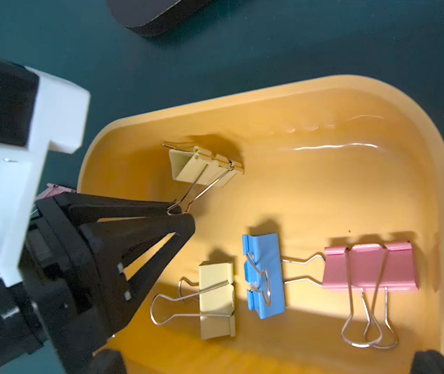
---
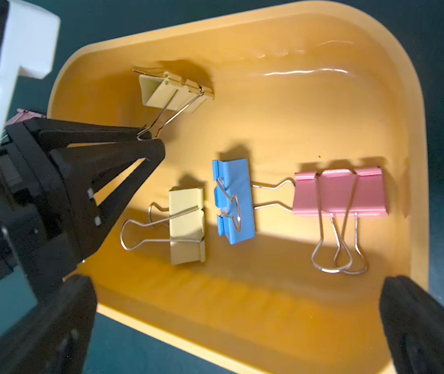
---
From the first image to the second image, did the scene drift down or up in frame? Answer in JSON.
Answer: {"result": "up"}
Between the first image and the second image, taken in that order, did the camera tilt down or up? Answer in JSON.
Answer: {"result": "down"}
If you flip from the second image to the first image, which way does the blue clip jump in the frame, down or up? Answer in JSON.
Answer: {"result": "down"}
